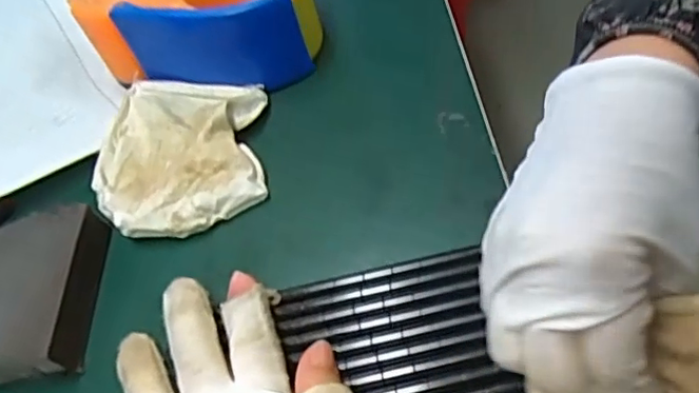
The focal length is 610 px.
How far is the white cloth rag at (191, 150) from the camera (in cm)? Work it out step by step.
Opposite edges: (91, 181), (266, 181)
True size ≈ 9.7 cm
Apparent size = 266 − 91 = 175 px
Depth = focal length × true size / apparent size = 610 × 9.7 / 175 = 33.8 cm
